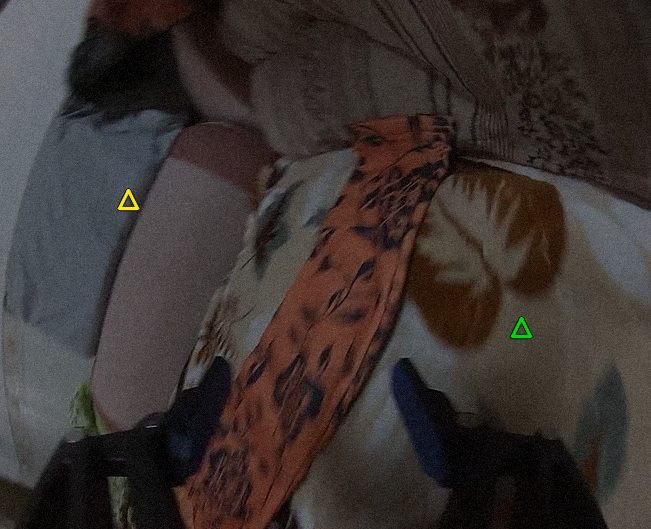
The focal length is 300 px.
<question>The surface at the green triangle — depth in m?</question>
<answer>Roughly 0.107 meters from the viewpoint.</answer>
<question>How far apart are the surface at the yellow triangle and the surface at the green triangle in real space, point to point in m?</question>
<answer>About 0.760 meters apart.</answer>
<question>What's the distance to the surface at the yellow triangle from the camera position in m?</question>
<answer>I'd say 0.590 meters.</answer>
